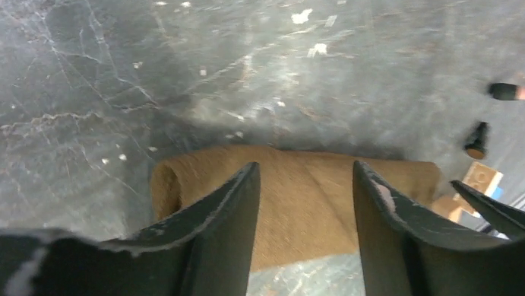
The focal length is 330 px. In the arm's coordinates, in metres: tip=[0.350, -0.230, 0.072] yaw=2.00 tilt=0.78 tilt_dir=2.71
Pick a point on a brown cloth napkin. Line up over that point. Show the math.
Brown cloth napkin: at (307, 220)
Where the gripper would land: (246, 127)
Offset right in the picture ≈ 0.022 m
Offset up in the picture ≈ -0.058 m
Picture right, in the arm's axes = (cos(yaw), sin(yaw)) = (cos(2.00), sin(2.00)) = (-0.416, 0.909)
Picture up, in the arm's axes = (-sin(yaw), cos(yaw)) = (-0.909, -0.416)
Move = offset right × picture right + offset up × picture up = 0.022 × (-0.416, 0.909) + (-0.058) × (-0.909, -0.416) = (0.044, 0.044) m
Goal = tip + move = (0.350, -0.230) + (0.044, 0.044) = (0.394, -0.186) m
Length of the move = √(0.044² + 0.044²) = 0.062 m
Lined up to begin with (within 0.02 m)? 0.062 ≥ 0.02, so no
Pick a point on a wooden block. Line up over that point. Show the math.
Wooden block: at (482, 178)
Where the gripper would land: (246, 127)
Offset right in the picture ≈ 0.315 m
Offset up in the picture ≈ -0.151 m
Picture right, in the arm's axes = (cos(yaw), sin(yaw)) = (cos(2.00), sin(2.00)) = (-0.416, 0.909)
Picture up, in the arm's axes = (-sin(yaw), cos(yaw)) = (-0.909, -0.416)
Move = offset right × picture right + offset up × picture up = 0.315 × (-0.416, 0.909) + (-0.151) × (-0.909, -0.416) = (0.006, 0.349) m
Goal = tip + move = (0.350, -0.230) + (0.006, 0.349) = (0.356, 0.119) m
Length of the move = √(0.006² + 0.349²) = 0.349 m
Lined up to begin with (within 0.02 m)? 0.349 ≥ 0.02, so no
